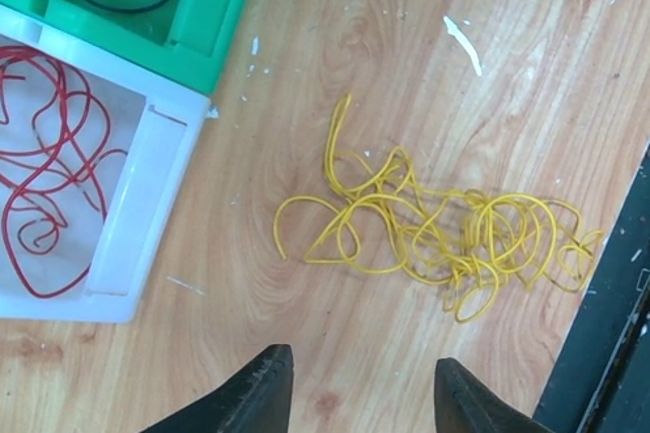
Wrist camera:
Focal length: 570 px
Where should a highlight box go to cover the green tray at pixel (171, 38), right or left? Answer: left
After exchanging the two side halves of this picture, would the right half contain the part of the green tray at pixel (171, 38)? Answer: yes
